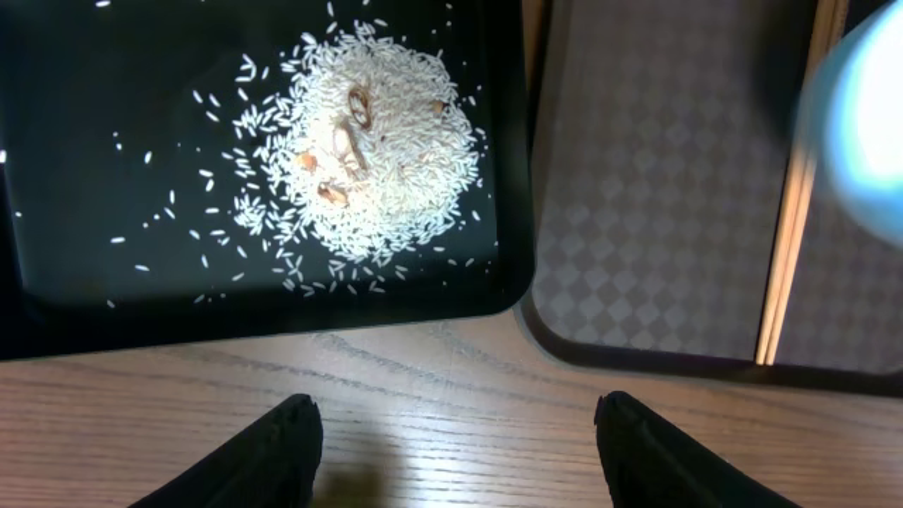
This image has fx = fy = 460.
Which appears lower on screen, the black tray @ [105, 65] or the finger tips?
The finger tips are lower in the camera image.

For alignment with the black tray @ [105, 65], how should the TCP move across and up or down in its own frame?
Aiming the tool tip at the black tray @ [105, 65] without moving forward requires 0.179 m left and 0.057 m up.

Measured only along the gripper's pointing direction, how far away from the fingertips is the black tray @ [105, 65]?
Measured along the approach axis, the fingertips are short of the black tray @ [105, 65] by 0.180 m.

